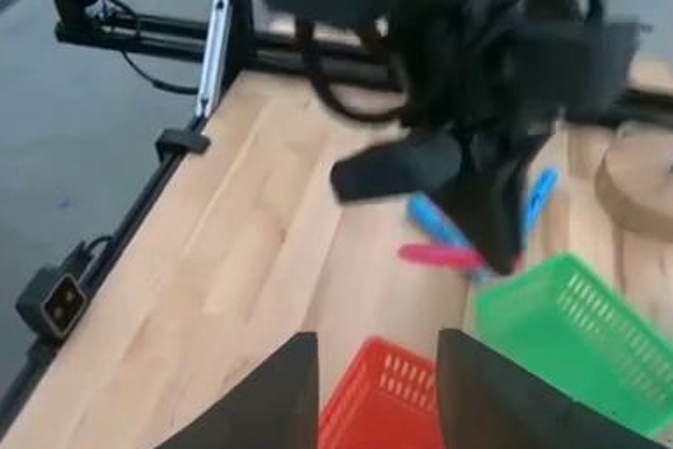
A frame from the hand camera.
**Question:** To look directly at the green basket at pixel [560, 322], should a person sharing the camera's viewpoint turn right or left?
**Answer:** right

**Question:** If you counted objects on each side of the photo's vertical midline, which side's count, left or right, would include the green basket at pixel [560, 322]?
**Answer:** right

